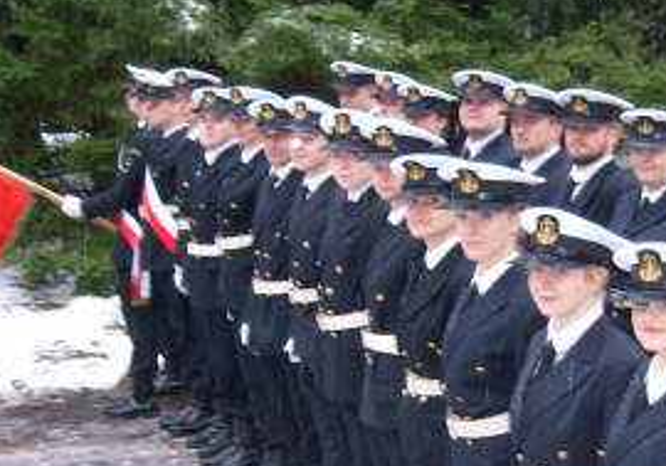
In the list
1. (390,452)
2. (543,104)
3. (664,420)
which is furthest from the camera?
(543,104)

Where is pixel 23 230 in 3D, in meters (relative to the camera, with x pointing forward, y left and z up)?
(12.19, 2.54, 0.01)

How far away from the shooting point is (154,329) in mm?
9252

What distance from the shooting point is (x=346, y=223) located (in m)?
6.35

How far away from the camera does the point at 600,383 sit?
155 inches

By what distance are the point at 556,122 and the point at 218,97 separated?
2.02 meters

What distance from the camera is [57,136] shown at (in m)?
12.4

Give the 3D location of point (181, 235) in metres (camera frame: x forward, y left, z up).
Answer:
(8.61, 0.89, -0.02)

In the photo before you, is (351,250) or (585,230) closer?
(585,230)

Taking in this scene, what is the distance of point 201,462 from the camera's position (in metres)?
8.10

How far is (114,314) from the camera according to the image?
37.1 feet

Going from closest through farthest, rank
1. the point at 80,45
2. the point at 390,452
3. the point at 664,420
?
the point at 664,420
the point at 390,452
the point at 80,45

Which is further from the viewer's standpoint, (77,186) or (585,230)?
(77,186)

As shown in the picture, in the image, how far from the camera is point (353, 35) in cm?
1088

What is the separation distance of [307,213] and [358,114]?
0.61 meters

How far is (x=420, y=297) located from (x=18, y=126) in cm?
768

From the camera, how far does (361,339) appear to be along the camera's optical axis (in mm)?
6107

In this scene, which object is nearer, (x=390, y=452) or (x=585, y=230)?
(x=585, y=230)

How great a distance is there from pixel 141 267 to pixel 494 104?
2659 mm

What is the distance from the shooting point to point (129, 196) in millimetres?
9109

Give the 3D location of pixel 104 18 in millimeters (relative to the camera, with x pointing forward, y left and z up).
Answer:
(11621, 1777, 1686)

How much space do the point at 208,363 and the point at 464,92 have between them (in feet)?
7.38

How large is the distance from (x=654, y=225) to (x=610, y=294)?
249 cm
